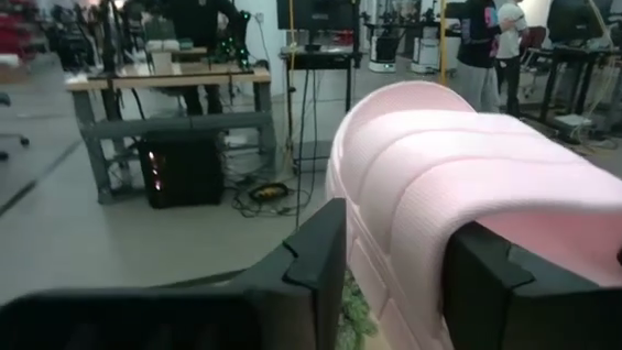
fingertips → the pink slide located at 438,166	22 millimetres.
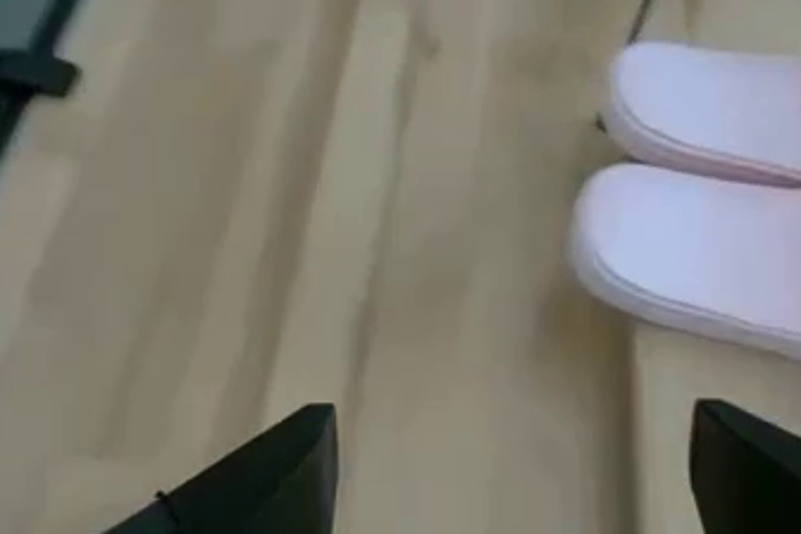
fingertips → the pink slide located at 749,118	369 millimetres.
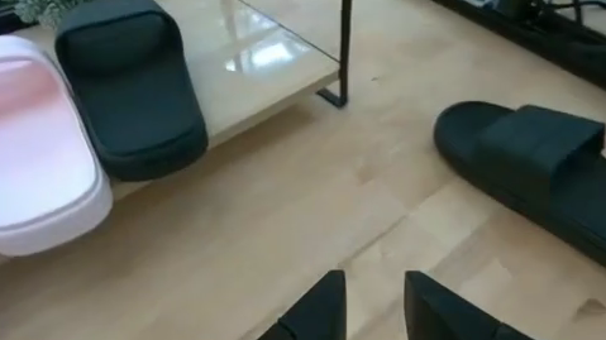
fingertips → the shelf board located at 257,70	327 millimetres.
